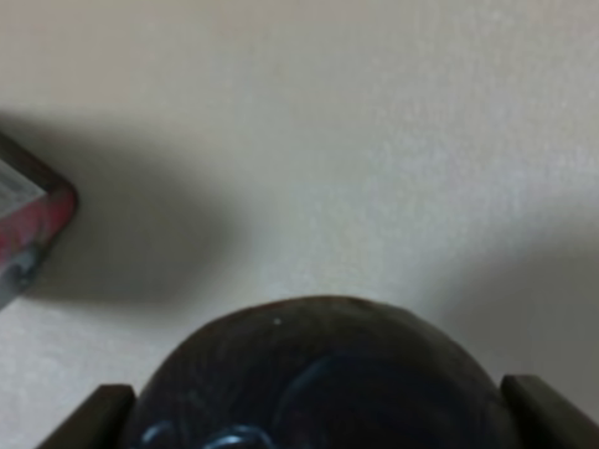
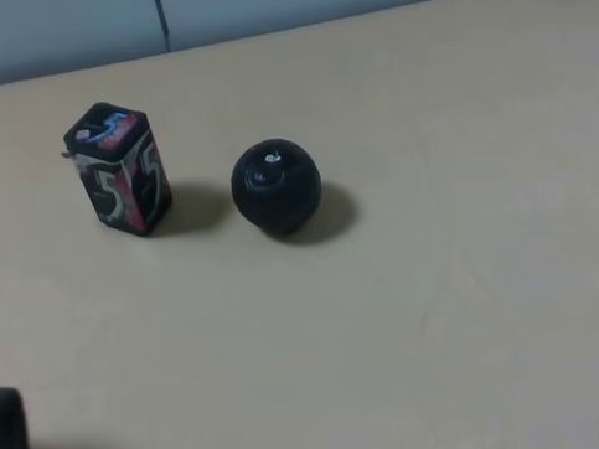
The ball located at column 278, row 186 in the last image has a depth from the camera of 0.47 meters.
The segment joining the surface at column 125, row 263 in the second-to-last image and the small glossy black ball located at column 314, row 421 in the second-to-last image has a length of 0.14 meters.
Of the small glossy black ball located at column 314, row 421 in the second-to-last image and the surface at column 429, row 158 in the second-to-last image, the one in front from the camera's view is the small glossy black ball located at column 314, row 421 in the second-to-last image.
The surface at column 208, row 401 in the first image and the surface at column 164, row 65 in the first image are 0.13 meters apart.
